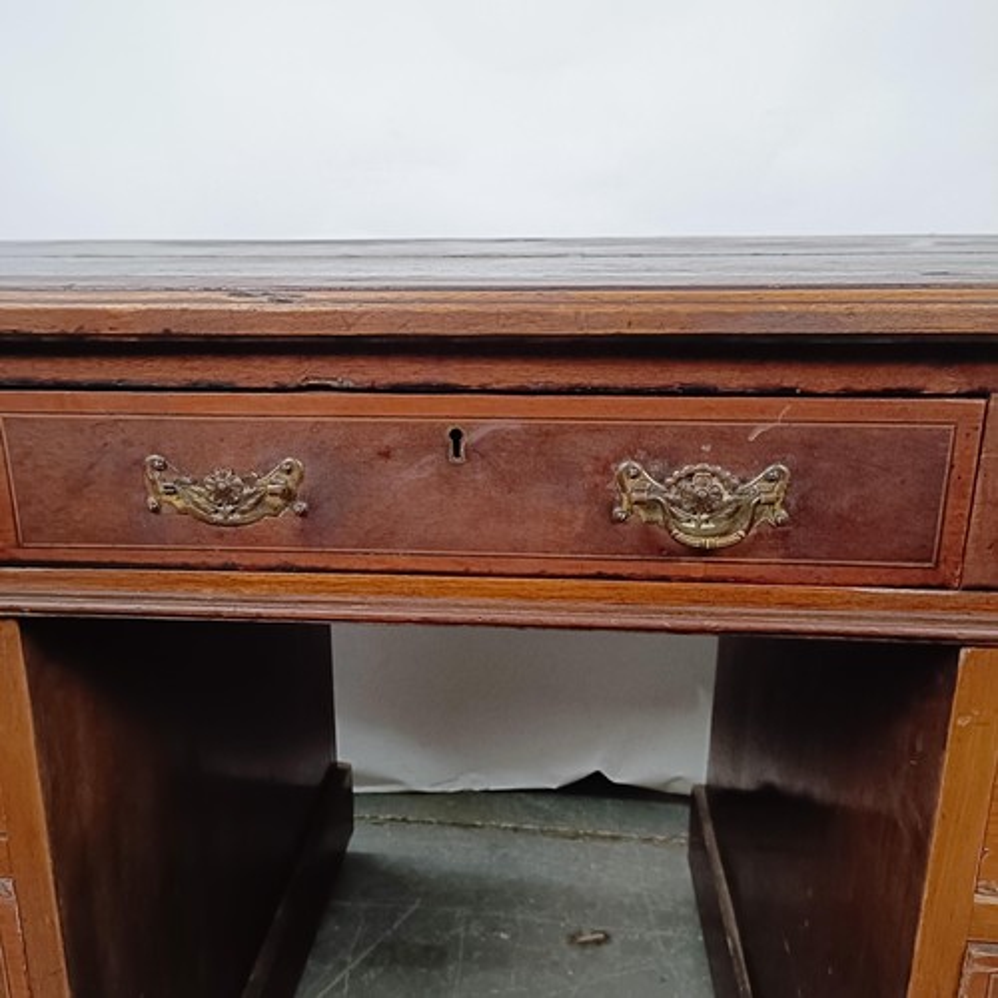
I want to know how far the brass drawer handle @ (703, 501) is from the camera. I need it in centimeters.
88.2 centimeters.
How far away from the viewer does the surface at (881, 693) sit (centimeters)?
99.4 centimeters.
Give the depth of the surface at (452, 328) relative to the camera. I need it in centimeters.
86.2 centimeters.
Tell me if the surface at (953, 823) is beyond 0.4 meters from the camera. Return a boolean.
True
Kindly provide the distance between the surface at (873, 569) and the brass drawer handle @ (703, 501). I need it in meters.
0.111 meters.
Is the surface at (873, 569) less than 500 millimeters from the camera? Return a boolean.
False
